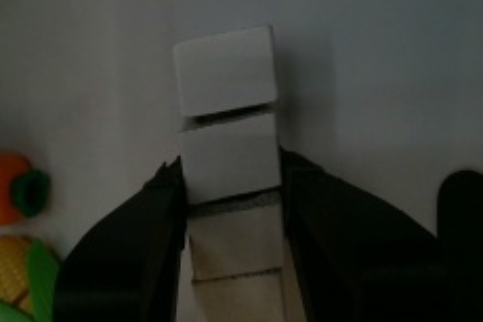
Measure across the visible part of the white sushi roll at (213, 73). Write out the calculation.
Actual span ≈ 3.2 cm
Edge pixels: (177, 80), (275, 63)
Apparent span = √((275 - 177)² + (80 - 63)²) = 99 px
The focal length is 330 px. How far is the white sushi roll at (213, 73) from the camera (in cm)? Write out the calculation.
Distance = focal length × actual span / apparent span = 330 × 3.2 / 99 = 10.7 cm
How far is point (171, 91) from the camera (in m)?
0.171
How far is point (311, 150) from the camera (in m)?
0.150
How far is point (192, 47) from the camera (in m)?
0.107
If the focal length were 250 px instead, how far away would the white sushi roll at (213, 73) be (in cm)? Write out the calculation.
Distance = focal length × actual span / apparent span = 250 × 3.2 / 99 = 8.1 cm
